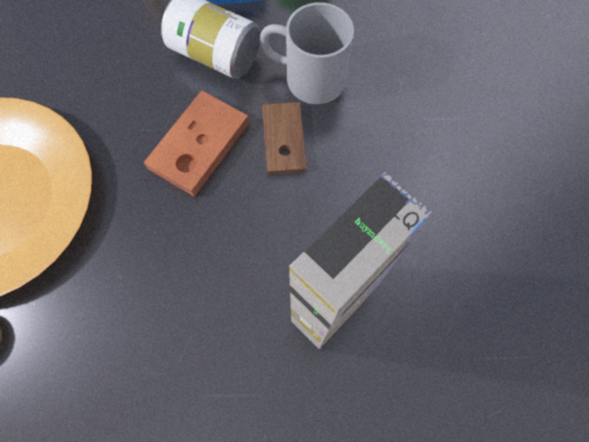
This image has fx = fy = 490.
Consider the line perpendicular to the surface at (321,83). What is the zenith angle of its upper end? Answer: Roughly 90°
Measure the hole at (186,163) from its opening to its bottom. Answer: Roughly 13mm
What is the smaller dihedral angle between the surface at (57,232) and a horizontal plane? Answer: Roughly 23°
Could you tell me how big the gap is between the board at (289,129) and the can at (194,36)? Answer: Roughly 49mm
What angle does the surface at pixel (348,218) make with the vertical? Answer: Roughly 90°
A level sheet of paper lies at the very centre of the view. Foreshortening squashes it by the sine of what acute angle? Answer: Roughly 70°
